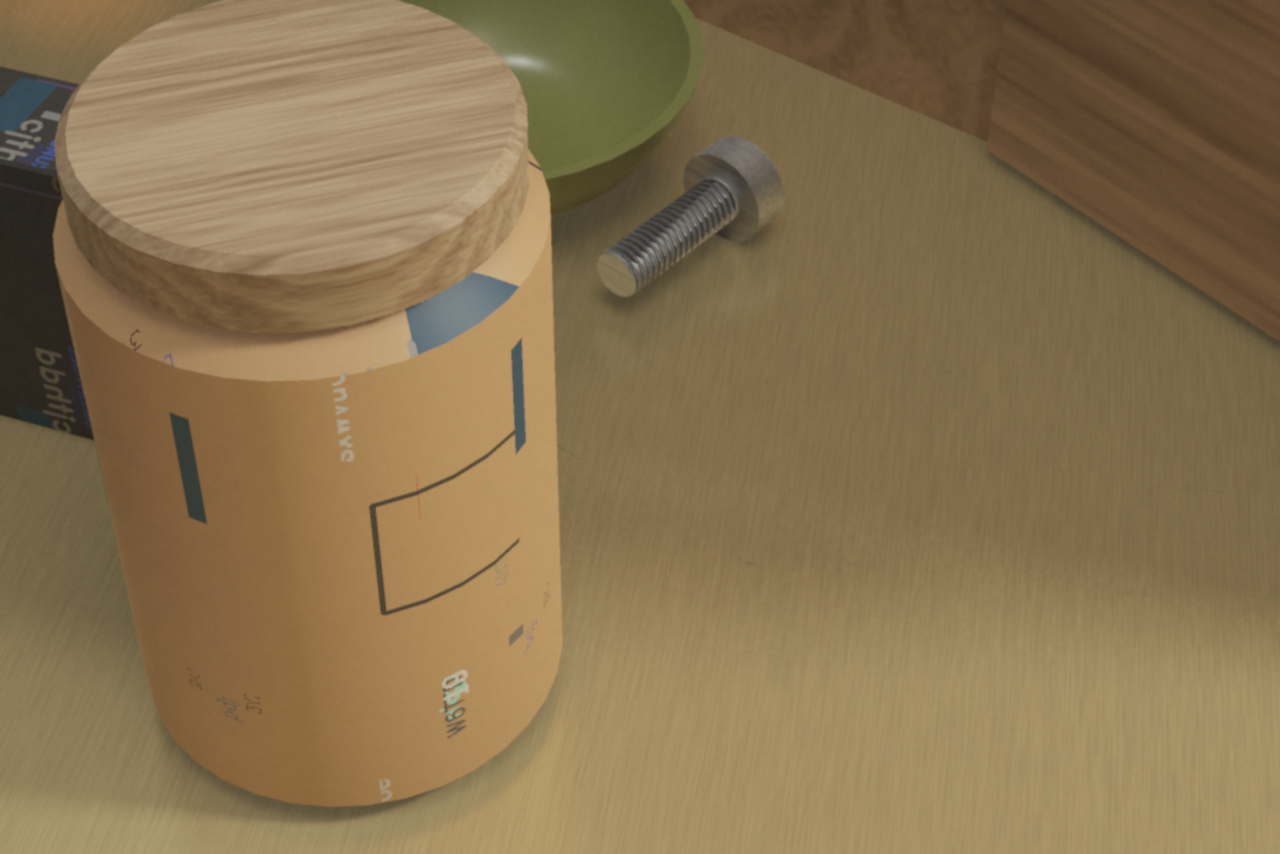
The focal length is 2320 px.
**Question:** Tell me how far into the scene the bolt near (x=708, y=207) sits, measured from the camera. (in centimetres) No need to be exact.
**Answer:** 53

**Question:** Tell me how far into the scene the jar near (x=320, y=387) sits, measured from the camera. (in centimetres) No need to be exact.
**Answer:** 35

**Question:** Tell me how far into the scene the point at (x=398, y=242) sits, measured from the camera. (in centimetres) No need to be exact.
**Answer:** 34

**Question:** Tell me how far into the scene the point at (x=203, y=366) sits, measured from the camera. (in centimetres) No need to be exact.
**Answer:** 35

